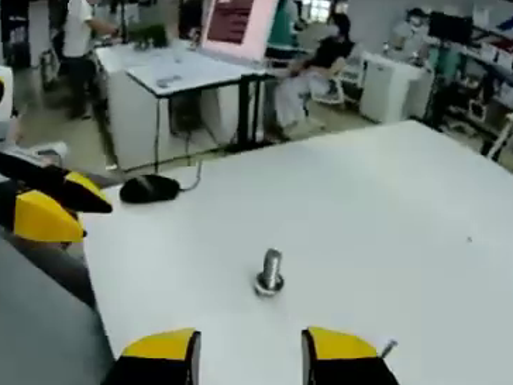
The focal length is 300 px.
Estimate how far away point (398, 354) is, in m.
0.280
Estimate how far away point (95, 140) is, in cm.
259.8
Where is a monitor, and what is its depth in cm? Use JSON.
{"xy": [241, 3], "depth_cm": 68.8}
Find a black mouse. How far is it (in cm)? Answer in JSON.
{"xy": [141, 189], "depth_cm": 51.4}
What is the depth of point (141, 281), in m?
0.375
